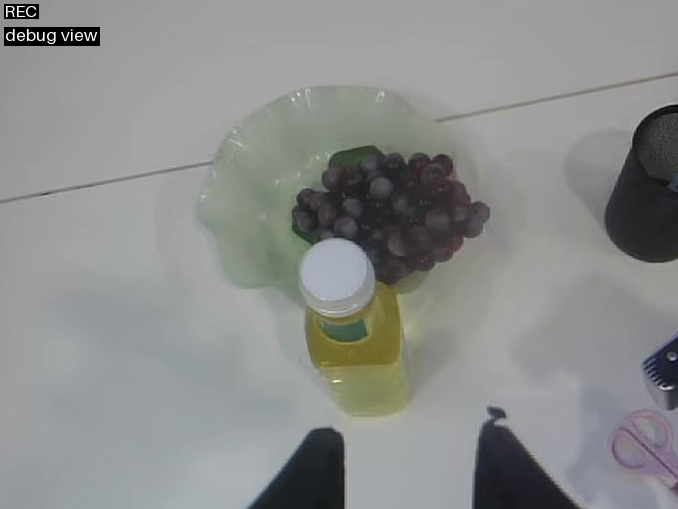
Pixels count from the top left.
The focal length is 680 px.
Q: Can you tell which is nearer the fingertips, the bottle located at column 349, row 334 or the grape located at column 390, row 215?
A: the bottle
